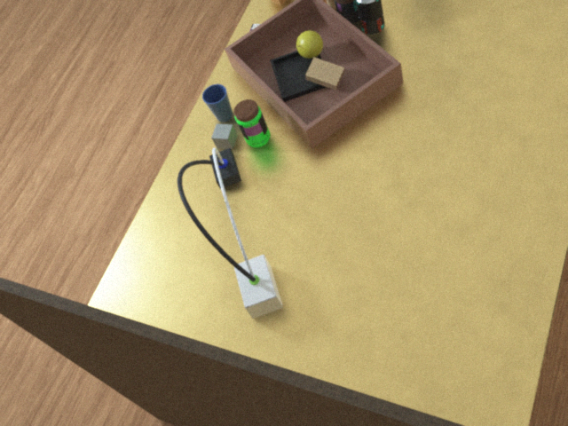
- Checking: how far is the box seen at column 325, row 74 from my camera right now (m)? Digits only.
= 1.81
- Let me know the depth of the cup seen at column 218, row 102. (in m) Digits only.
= 1.79
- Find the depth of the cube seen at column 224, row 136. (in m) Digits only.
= 1.79
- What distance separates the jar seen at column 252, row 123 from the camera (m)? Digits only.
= 1.71
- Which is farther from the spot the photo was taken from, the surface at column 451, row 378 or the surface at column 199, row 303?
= surface at column 199, row 303
